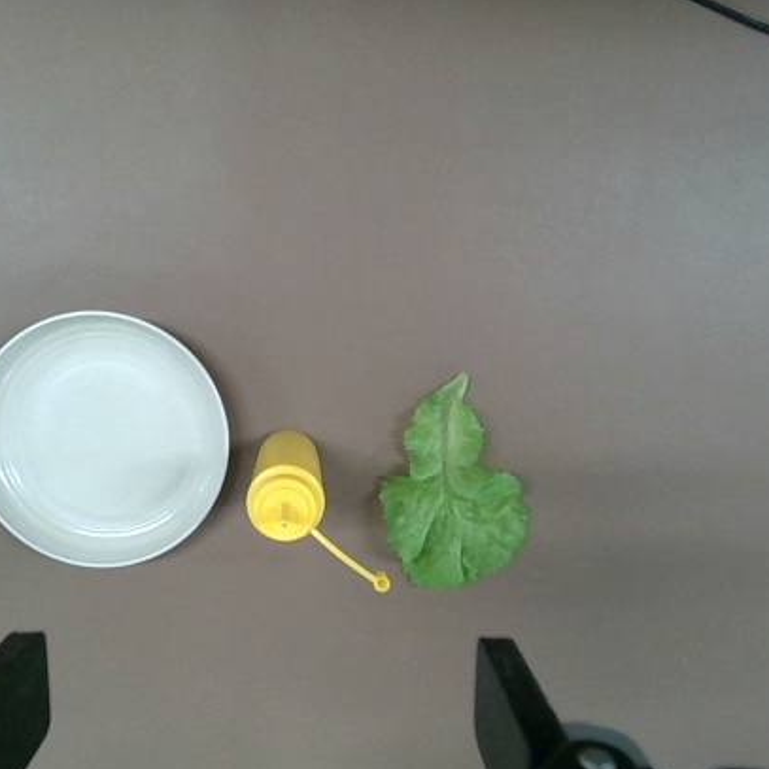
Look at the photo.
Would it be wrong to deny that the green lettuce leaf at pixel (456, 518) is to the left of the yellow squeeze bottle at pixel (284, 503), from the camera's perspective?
no
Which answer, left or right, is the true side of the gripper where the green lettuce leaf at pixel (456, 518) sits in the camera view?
right
